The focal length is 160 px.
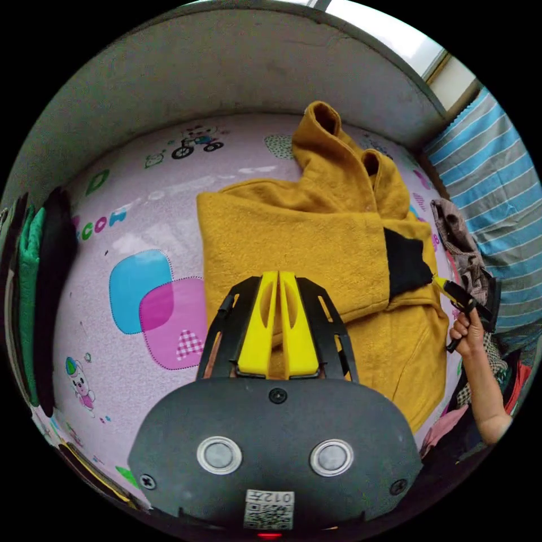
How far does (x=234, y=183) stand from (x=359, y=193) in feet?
0.868

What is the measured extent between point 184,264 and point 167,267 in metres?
0.031

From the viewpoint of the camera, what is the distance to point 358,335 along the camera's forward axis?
0.249 metres

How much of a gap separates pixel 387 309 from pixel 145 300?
0.439 meters

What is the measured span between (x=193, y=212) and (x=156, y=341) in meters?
0.240

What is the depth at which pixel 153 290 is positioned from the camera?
0.725ft

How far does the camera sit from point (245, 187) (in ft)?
0.866

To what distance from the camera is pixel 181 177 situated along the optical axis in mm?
283

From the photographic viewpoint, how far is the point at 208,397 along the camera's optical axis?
0.147ft

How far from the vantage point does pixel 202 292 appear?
23.7 centimetres

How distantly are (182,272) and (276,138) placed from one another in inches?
17.76

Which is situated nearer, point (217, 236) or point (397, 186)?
point (217, 236)

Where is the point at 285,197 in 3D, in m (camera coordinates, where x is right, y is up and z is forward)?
(0.023, 0.139, 0.262)

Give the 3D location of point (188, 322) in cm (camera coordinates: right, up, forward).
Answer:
(-13.1, -7.1, 22.1)

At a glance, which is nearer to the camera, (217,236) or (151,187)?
(217,236)

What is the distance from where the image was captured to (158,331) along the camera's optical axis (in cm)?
20.8

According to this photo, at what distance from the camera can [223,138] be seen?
1.090 feet

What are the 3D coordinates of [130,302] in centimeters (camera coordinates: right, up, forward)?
(-24.8, -4.7, 20.8)

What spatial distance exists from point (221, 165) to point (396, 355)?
0.577m

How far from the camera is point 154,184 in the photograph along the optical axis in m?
0.269
